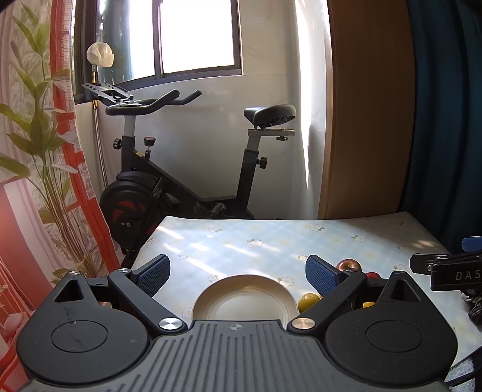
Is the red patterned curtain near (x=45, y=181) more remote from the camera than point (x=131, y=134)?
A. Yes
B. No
B
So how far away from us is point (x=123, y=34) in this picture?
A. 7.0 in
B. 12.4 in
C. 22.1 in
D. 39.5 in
D
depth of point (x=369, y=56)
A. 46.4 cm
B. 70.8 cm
A
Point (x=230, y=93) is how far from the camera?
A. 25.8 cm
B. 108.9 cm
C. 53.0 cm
B
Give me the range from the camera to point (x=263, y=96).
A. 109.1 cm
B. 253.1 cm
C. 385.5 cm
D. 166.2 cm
A
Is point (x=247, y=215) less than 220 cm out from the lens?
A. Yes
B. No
A
